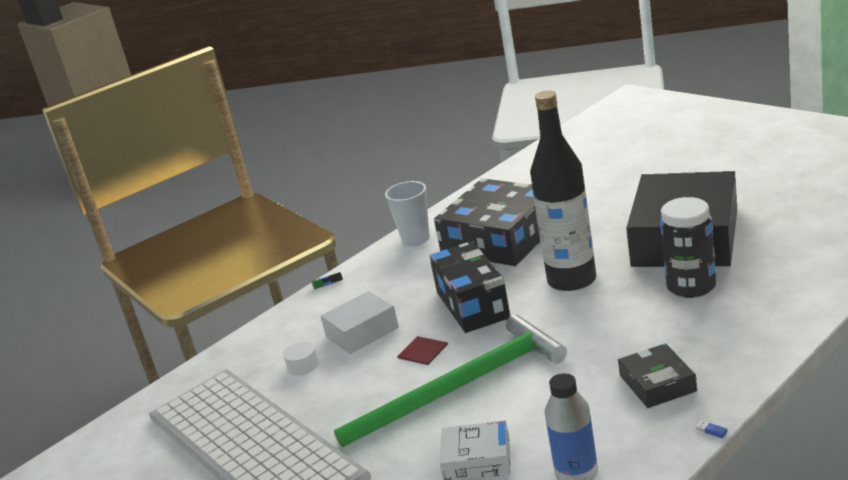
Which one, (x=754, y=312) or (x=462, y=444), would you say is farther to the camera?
(x=754, y=312)

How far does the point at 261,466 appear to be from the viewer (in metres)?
1.399

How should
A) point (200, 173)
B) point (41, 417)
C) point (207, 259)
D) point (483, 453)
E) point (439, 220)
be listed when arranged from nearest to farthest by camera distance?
1. point (483, 453)
2. point (439, 220)
3. point (207, 259)
4. point (41, 417)
5. point (200, 173)

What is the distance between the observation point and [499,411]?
56.50 inches

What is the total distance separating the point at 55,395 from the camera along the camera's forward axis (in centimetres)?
301.3

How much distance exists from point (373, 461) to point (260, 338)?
384 mm

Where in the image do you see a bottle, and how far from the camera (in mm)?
[561, 203], 1589 mm

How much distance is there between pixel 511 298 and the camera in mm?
1671

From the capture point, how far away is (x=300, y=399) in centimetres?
154.2

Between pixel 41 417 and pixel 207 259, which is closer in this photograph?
pixel 207 259

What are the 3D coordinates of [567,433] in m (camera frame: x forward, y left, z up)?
(1.252, -0.162, -0.218)

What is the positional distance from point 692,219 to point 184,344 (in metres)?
1.240

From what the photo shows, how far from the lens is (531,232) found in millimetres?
1776

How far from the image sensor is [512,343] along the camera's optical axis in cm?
152.0

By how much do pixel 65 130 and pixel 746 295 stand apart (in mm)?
1573

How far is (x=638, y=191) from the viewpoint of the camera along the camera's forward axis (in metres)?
1.746

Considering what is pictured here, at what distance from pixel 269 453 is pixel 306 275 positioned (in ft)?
6.342

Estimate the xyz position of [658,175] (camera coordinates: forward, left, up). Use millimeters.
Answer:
(1781, -376, 104)

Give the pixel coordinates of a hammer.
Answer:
(455, 379)
